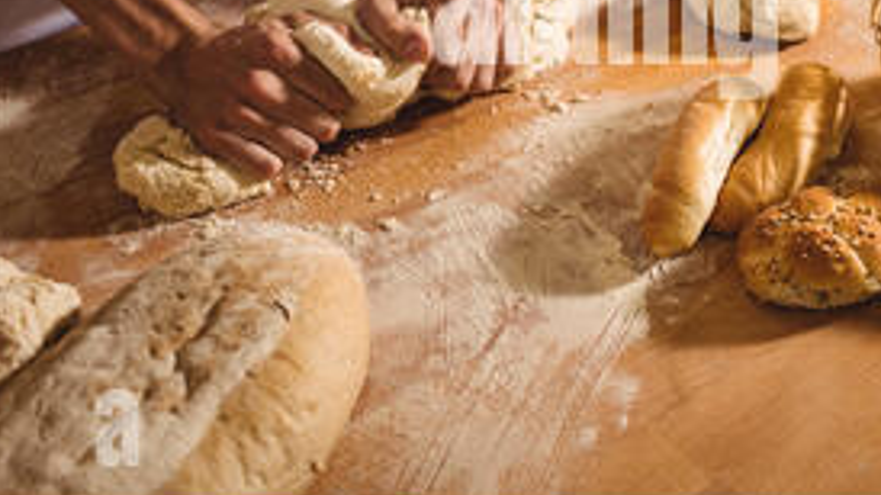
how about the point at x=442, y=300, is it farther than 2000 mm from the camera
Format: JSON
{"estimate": false}

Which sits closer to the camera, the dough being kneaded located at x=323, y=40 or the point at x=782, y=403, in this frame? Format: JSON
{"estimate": "point at x=782, y=403"}

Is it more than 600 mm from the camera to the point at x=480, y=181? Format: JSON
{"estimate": true}

